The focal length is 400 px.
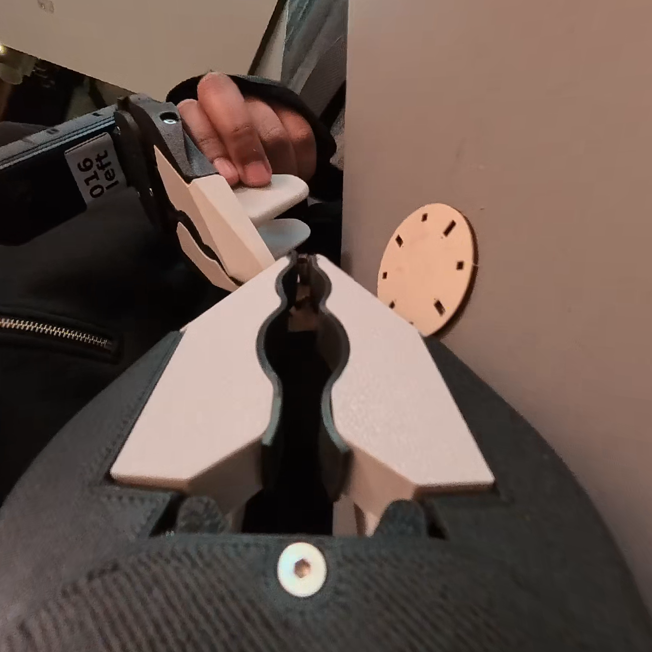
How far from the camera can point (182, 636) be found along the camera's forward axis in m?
0.047

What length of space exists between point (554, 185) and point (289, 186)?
11.6cm

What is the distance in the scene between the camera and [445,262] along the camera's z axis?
0.145 metres

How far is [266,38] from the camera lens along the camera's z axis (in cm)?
377.5

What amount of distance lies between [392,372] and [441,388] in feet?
0.033

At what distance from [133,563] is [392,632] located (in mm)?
32

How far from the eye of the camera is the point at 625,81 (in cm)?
10.0

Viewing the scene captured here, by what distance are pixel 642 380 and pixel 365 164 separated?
165 mm

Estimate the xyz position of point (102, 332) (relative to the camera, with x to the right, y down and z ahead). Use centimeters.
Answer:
(-14.5, 0.3, 25.1)

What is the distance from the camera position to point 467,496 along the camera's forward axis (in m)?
0.066

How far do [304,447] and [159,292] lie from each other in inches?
5.98

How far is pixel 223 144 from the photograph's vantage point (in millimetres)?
193

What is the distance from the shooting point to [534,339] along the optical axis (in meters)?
0.114

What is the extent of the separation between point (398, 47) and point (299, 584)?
234 millimetres

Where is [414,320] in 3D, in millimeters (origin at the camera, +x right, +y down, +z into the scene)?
(33, -3, 155)

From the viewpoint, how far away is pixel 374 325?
0.099 m

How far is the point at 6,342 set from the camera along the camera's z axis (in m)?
0.227

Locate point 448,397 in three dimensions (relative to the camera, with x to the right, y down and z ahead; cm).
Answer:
(2.4, 1.3, 8.1)
